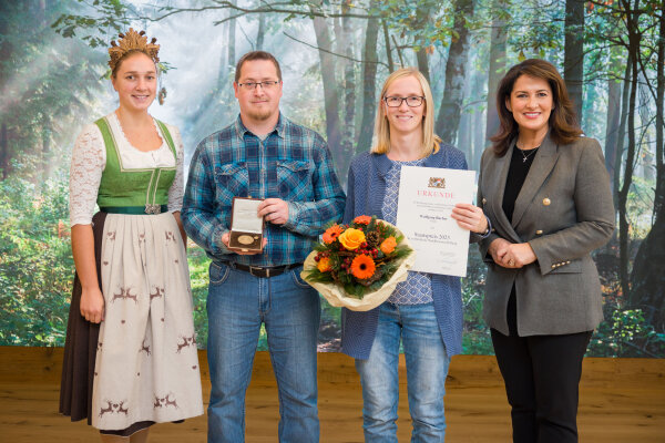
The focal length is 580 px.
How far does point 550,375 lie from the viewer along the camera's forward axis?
1.87 m

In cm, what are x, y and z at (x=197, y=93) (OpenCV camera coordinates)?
(-95, -91, 407)

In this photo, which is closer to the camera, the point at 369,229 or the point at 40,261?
the point at 369,229

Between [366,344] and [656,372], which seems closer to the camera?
[366,344]

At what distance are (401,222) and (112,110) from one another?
292 cm

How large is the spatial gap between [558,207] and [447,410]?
1.93 metres

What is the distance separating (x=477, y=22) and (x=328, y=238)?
277 centimetres

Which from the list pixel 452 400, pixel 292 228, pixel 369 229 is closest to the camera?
pixel 369 229

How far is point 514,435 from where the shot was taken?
2021 mm

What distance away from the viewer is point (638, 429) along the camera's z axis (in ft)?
10.4

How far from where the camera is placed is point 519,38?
389cm

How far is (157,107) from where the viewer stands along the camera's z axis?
408cm

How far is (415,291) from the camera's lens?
6.23 feet

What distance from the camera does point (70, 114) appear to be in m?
4.03

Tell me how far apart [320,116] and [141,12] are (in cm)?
143

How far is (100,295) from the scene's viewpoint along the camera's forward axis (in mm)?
2014

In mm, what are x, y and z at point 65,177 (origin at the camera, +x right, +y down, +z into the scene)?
(-1870, -307, 4035)

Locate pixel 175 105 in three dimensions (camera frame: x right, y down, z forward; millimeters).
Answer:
(-1114, -823, 4086)

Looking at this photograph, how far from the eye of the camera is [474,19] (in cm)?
390

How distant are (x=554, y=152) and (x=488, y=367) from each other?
92.8 inches

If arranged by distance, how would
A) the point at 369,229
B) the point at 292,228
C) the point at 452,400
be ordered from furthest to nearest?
the point at 452,400 > the point at 292,228 > the point at 369,229

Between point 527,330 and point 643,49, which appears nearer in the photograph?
point 527,330

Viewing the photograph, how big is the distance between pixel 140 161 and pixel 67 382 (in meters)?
0.85
